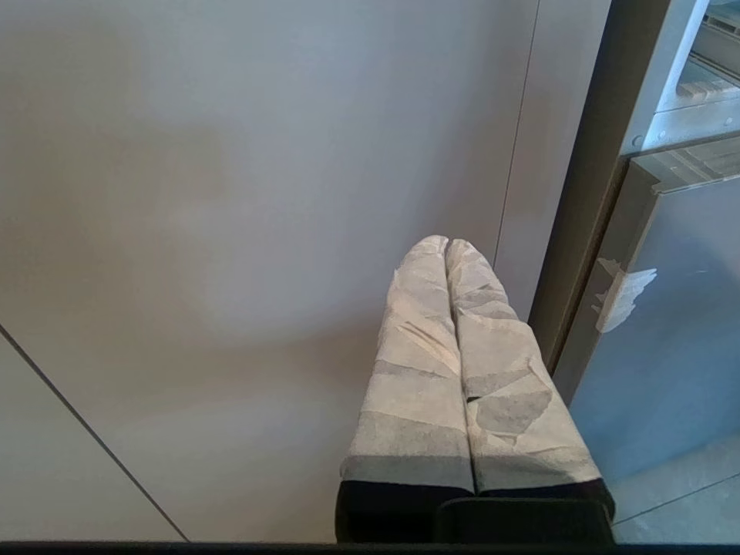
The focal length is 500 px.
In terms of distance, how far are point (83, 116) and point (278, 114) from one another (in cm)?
12.0

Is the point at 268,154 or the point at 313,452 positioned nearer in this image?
the point at 268,154

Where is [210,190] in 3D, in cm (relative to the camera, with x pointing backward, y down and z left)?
(-38.1, -6.5, 11.9)

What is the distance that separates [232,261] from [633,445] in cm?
79.0

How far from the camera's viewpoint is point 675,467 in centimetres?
102.3

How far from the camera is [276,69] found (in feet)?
1.106

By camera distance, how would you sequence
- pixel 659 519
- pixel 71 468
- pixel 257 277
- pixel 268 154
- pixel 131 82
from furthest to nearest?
1. pixel 659 519
2. pixel 71 468
3. pixel 257 277
4. pixel 268 154
5. pixel 131 82

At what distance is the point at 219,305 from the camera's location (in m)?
0.461

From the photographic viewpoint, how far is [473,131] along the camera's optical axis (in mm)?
418

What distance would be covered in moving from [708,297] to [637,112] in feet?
0.896

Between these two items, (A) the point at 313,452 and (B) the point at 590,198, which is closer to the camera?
(B) the point at 590,198

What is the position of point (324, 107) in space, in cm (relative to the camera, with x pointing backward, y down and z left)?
(-36.5, -12.2, 3.3)

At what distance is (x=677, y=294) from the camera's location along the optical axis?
0.543m

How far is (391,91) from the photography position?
0.372 meters

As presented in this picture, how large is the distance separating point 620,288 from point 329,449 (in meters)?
0.437

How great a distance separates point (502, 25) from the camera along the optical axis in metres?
0.363

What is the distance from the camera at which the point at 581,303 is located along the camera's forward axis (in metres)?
0.579

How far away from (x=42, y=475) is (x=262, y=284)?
13.21 inches

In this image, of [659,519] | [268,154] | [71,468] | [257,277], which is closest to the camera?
[268,154]

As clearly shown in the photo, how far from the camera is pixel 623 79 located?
0.429m

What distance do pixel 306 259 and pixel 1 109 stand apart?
233 millimetres

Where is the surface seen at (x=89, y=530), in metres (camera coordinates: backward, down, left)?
(-0.649, 0.321, 0.356)

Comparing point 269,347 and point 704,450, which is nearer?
point 269,347
